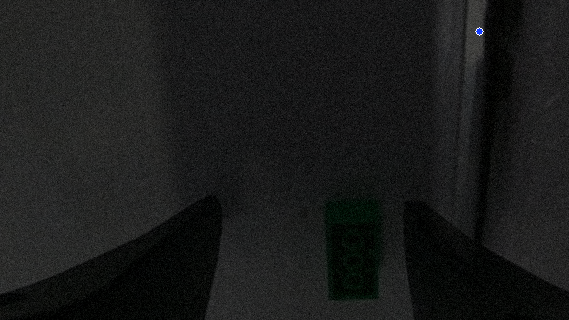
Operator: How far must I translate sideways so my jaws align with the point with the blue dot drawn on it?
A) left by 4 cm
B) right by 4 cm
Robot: B
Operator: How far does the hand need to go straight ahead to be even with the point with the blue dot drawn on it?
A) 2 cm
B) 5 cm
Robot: A
